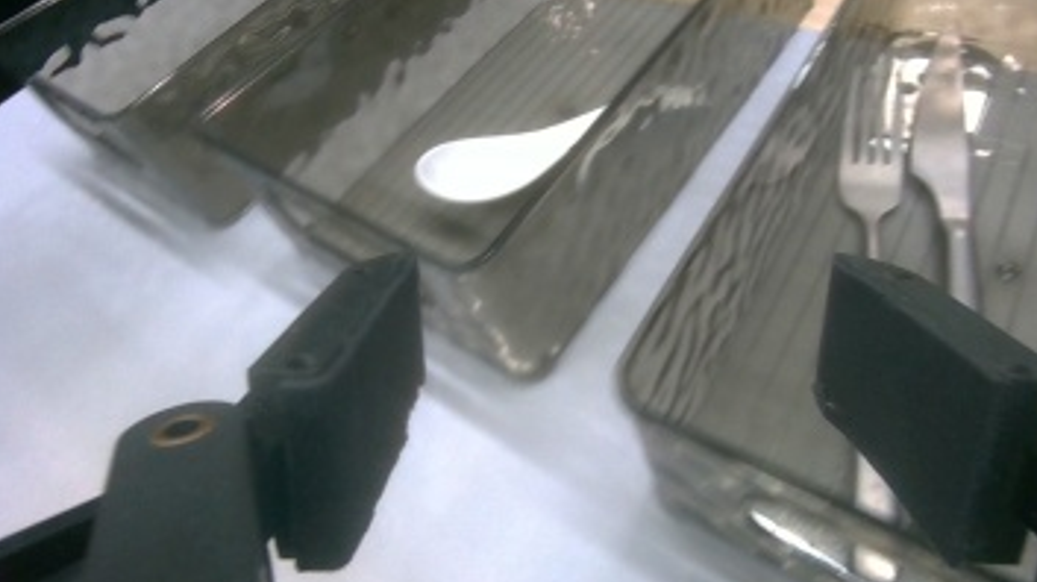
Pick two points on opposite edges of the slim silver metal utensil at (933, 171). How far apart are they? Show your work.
Physical size ~ 2.1 cm
Edge pixels: (912, 172), (967, 170)
Apparent size = sqrt((967 - 912)**2 + (172 - 170)**2) = 55 px
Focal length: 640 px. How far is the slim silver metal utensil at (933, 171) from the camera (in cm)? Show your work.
Depth = focal length * physical size / apparent size = 640 * 2.1 / 55 = 24.4 cm
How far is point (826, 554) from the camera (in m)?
0.148
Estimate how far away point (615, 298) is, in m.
0.251
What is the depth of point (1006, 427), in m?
0.066
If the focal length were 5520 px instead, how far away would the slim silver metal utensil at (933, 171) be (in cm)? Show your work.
Depth = focal length * physical size / apparent size = 5520 * 2.1 / 55 = 210.8 cm
